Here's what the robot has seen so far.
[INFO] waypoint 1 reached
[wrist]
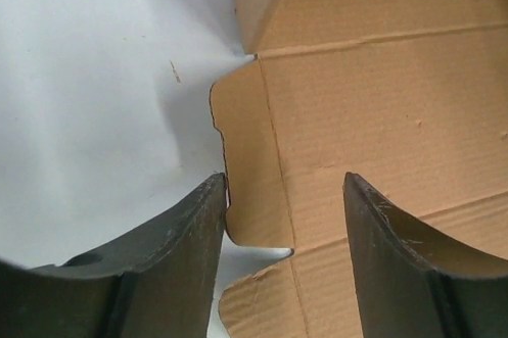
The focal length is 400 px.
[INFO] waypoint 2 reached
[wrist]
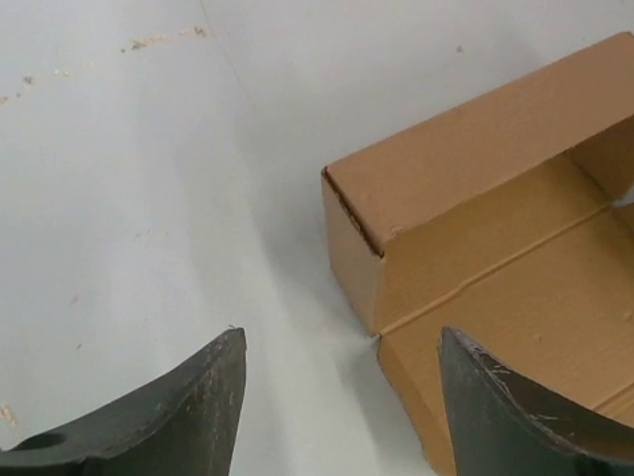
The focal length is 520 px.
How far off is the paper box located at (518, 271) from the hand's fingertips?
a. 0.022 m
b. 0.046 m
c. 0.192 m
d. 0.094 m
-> c.
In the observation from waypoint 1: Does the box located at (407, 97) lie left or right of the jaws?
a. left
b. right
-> b.
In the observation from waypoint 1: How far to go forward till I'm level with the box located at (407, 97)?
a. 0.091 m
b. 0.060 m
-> b.
